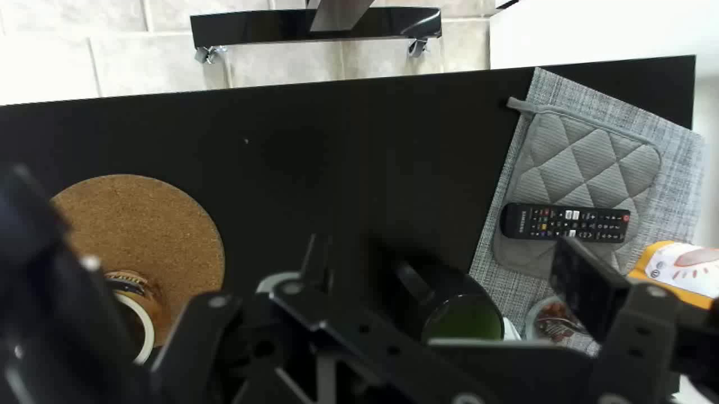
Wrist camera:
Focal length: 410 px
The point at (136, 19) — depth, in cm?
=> 102.8 cm
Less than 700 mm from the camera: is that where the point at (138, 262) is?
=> yes
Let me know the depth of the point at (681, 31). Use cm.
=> 63.2 cm
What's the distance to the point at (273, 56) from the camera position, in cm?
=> 111.2 cm
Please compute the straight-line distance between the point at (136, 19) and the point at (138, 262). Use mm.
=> 874 mm
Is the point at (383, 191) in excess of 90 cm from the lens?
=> no
